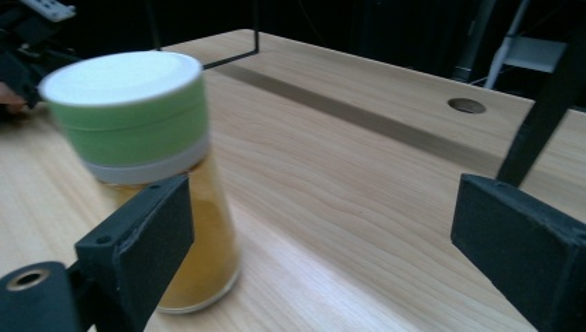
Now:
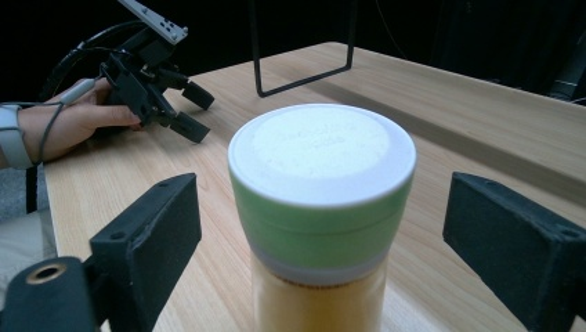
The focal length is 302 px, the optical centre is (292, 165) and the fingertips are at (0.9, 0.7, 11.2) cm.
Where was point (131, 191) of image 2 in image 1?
[23, 179]
